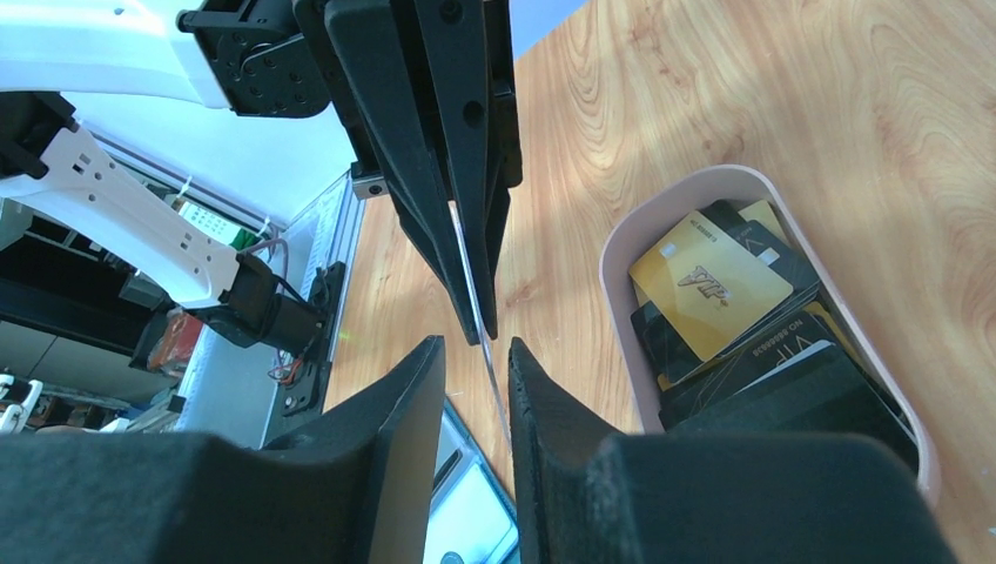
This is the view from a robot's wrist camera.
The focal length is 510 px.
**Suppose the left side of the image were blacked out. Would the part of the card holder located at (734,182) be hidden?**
no

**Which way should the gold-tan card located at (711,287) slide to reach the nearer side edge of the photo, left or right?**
right

